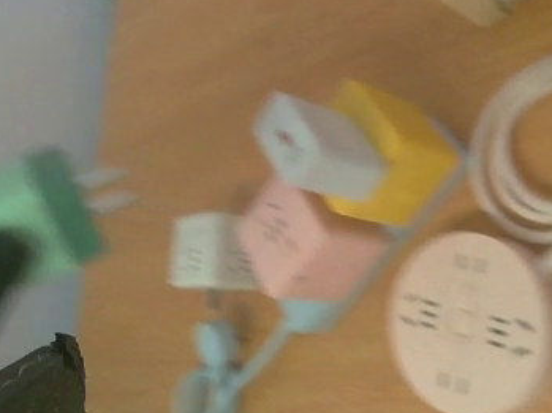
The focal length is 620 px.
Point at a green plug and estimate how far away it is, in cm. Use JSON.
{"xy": [27, 198], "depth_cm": 20.8}
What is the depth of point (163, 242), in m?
0.63
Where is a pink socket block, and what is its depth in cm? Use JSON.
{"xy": [309, 253], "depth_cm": 35.8}
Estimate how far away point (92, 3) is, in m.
0.88
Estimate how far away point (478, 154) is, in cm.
38.3
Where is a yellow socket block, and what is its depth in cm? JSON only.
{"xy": [418, 152], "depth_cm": 34.2}
